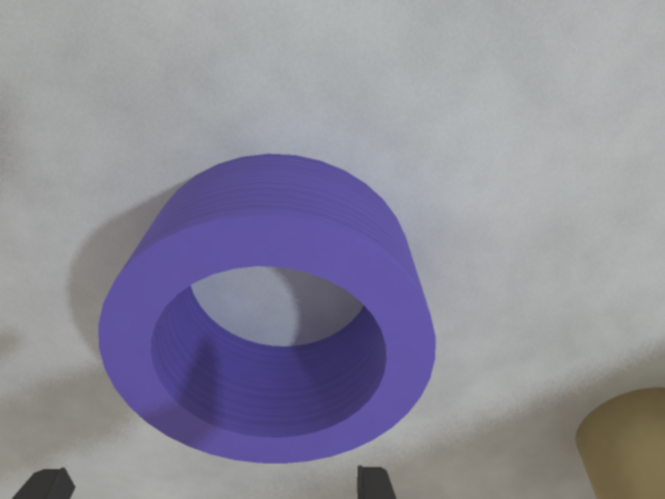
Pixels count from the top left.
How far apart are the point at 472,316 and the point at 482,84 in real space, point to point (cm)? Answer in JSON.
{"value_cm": 10.0}
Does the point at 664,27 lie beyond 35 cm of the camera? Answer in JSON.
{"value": false}
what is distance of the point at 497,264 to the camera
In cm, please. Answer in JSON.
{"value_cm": 18.9}
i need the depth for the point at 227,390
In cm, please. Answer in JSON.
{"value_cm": 18.0}
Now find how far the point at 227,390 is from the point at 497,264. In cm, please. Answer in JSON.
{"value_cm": 12.0}
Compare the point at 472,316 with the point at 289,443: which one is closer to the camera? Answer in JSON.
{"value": "point at 289,443"}
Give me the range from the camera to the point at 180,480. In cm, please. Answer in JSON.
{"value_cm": 26.3}
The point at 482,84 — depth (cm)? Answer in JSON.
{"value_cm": 15.1}
